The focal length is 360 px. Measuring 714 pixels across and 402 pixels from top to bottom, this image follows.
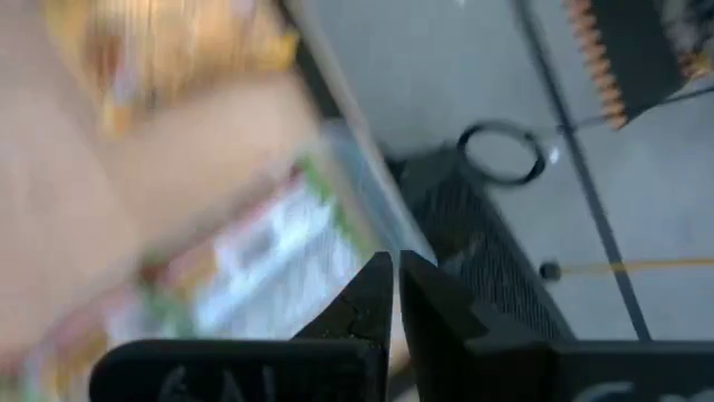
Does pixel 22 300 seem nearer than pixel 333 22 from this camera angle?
Yes

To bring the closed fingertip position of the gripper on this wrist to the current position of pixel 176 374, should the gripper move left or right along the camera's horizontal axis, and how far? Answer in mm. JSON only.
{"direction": "left", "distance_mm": 29}

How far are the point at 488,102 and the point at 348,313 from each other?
1.418 m

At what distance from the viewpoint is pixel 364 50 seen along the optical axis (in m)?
1.183

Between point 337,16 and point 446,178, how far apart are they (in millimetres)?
782

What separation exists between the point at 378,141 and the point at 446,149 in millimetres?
575

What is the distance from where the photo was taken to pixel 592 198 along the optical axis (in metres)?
1.516

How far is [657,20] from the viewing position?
1590 millimetres

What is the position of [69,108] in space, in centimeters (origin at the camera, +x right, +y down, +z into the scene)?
(-19.7, -6.5, 24.4)

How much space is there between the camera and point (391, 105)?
121.8cm

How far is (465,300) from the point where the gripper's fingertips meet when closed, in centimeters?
3.9

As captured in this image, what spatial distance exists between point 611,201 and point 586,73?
55.7 cm

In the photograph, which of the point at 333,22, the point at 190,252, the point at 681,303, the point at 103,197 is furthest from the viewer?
the point at 681,303

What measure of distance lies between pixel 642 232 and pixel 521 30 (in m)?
1.059

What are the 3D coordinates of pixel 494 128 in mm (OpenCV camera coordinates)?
(412, -226, 1085)

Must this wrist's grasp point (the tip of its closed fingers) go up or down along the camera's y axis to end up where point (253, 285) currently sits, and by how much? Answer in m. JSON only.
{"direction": "down", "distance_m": 0.035}

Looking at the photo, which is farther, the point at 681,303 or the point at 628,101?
the point at 681,303

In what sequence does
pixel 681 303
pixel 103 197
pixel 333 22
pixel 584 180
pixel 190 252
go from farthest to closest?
1. pixel 681 303
2. pixel 584 180
3. pixel 333 22
4. pixel 103 197
5. pixel 190 252

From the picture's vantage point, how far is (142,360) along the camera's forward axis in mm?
35

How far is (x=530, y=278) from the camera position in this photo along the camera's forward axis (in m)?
0.715

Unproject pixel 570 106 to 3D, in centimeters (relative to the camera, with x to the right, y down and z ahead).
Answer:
(86.6, -39.6, 146.0)

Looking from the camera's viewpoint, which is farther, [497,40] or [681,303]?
[681,303]

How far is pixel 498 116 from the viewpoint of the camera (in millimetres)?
1354

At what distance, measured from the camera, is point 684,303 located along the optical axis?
1.725 metres

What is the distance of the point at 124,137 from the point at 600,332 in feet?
6.202

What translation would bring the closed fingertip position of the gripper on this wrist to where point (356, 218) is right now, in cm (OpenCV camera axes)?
(-1.2, -0.6, 20.3)

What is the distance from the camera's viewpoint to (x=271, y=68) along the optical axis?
285 millimetres
